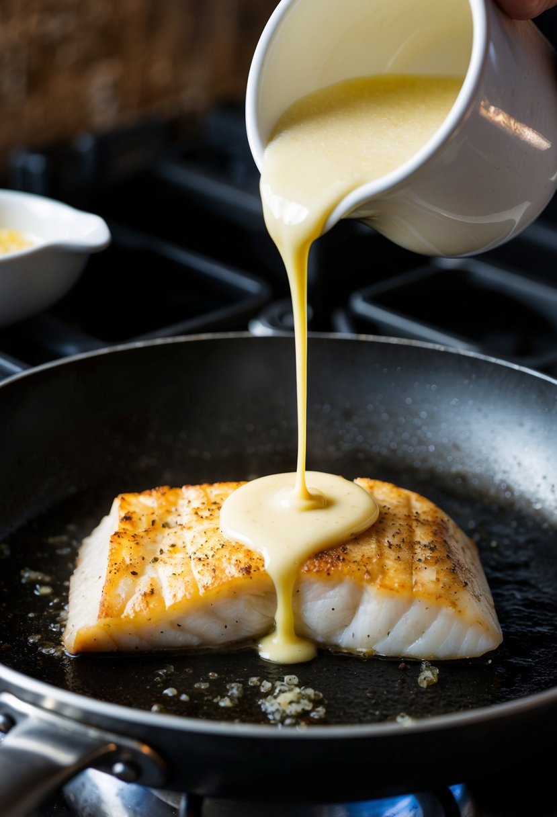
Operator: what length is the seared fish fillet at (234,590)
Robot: Around 14.0 cm
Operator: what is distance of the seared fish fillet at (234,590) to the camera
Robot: Around 48.2 cm
